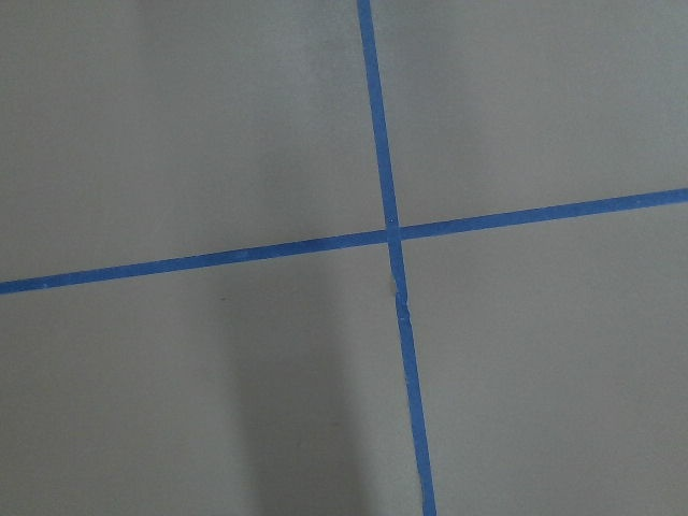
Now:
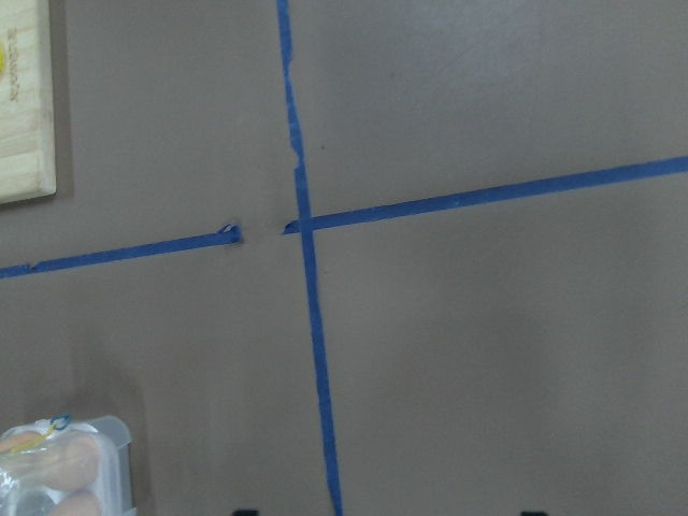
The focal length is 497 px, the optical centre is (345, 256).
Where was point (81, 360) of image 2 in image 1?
out of view
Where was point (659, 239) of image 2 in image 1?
[199, 321]
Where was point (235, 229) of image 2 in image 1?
out of view
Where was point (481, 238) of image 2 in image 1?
[68, 318]
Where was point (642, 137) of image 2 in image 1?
[189, 238]
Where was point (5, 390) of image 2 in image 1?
out of view
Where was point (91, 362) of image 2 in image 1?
out of view
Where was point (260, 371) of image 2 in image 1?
out of view
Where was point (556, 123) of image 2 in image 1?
[127, 223]
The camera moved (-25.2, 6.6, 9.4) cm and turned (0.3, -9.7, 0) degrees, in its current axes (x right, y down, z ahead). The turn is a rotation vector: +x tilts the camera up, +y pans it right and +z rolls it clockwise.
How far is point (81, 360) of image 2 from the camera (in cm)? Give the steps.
Match in image 1: out of view, so can't triangulate
Depth ≈ 42.8 cm
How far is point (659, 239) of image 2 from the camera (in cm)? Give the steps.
Match in image 1: (199, 321)
Lens distortion: small
Corrected for the turn = (199, 321) rotated by (-0.3, 9.7, 0) degrees = (287, 321)
Disparity in x = 287 − 659 = -372 px
Pixels from centre = 287 − 345 = -58 px
Depth = (focal length × move right − pixels from centre × move ahead) ÷ disparity = (497 × (-25.2) − (-58) × 9.4) ÷ (-372) = (-12524.4 − (-545.2)) ÷ (-372) = -11979.2 ÷ (-372) = 32.2 cm
